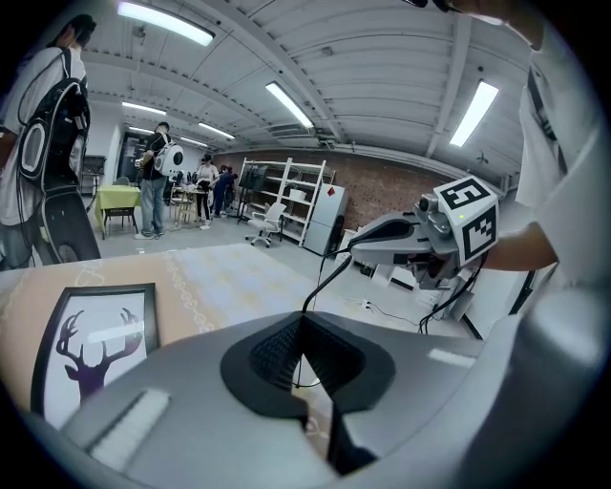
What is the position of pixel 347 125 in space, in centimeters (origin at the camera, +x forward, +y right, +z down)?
(251.8, 103.7, -246.5)

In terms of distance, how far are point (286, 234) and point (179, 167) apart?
5191mm

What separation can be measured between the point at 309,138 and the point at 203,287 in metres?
3.88

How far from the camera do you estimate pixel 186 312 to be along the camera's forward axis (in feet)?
0.49

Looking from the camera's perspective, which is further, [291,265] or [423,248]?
[291,265]

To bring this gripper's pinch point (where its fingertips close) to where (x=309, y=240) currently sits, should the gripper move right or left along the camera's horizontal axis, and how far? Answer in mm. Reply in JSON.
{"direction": "right", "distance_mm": 216}

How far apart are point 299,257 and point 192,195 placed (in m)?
2.64

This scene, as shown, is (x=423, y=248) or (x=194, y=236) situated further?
(x=194, y=236)

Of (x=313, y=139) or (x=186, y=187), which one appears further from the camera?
(x=313, y=139)

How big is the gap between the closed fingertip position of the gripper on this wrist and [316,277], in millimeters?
2135

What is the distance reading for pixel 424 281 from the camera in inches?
6.70

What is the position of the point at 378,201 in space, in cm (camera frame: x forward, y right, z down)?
(289.8, 175.2, -86.7)

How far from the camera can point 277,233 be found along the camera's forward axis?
378.1cm

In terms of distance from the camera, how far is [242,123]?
340.2 cm

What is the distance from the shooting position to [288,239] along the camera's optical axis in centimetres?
370.6

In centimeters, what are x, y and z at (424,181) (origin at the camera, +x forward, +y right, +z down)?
(232.3, 260.8, -121.6)

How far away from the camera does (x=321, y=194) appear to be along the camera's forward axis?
2.97m

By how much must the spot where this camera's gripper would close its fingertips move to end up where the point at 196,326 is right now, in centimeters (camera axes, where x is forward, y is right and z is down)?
(2.9, -13.6, 5.4)

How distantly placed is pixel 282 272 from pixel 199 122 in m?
5.11

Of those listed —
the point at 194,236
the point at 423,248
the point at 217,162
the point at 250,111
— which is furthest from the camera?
the point at 217,162

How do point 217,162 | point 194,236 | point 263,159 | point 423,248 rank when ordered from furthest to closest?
point 217,162, point 263,159, point 194,236, point 423,248

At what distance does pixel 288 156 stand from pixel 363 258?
15.411 feet

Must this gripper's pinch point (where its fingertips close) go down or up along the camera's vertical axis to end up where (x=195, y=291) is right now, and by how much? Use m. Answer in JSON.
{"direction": "down", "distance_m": 0.029}

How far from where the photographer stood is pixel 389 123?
6.255 ft

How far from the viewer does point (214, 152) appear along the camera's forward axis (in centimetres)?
525.3

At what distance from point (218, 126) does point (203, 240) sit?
4252 mm

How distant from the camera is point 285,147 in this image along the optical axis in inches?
159.50
